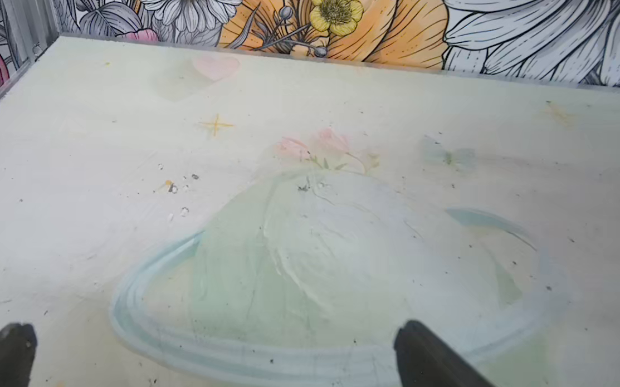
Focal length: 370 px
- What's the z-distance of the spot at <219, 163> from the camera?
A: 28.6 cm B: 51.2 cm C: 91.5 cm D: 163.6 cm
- A: 28.6 cm
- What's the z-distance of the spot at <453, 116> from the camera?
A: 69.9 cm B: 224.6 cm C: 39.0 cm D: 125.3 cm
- C: 39.0 cm
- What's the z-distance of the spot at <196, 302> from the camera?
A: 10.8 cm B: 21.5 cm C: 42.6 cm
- B: 21.5 cm
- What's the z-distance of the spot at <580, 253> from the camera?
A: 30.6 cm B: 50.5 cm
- A: 30.6 cm
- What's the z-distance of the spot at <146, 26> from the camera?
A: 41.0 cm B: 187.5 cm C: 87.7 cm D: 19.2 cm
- A: 41.0 cm
